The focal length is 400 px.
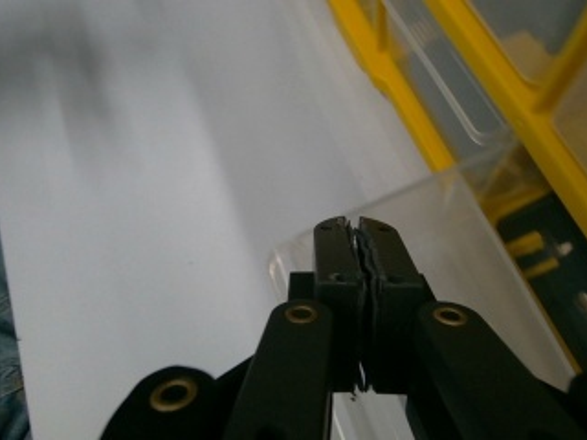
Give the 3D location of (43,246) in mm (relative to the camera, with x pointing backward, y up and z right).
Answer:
(-302, -20, -185)

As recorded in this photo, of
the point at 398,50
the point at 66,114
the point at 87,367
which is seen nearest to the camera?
the point at 398,50

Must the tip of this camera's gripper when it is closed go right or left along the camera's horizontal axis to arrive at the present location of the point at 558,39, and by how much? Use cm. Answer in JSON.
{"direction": "right", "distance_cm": 6.3}

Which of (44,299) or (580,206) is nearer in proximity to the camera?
(580,206)

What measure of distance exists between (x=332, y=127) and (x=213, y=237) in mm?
112

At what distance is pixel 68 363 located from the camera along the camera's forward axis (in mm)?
268

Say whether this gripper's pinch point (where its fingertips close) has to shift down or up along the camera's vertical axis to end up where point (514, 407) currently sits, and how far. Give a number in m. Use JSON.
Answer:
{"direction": "down", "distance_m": 0.017}

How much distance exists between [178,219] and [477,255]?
7.77 inches

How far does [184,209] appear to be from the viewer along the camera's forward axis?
0.936ft

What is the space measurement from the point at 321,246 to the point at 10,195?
1.081 feet

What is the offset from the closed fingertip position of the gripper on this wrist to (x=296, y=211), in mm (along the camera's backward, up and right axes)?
(-153, 12, -12)

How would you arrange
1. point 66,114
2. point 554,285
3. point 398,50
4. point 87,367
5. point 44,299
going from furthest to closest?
1. point 66,114
2. point 44,299
3. point 87,367
4. point 398,50
5. point 554,285

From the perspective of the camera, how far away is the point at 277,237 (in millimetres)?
263

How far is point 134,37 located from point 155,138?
0.108 metres

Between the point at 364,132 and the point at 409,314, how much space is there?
0.706ft

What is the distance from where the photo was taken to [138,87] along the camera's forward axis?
1.087 feet

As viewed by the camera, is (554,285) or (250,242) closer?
(554,285)

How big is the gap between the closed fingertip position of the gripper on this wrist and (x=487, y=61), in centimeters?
8.7

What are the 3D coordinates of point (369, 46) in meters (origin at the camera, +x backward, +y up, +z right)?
(-0.264, 0.116, 0.051)

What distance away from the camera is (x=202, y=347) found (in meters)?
0.251

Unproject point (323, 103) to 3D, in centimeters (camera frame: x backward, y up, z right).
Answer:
(-28.7, 8.4, 2.2)

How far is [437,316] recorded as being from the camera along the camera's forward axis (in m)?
0.068

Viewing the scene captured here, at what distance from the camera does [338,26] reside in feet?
0.992

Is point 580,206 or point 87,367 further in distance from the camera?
point 87,367

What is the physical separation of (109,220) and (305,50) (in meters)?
0.195

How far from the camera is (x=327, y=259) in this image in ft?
0.280

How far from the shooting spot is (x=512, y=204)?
0.216 m
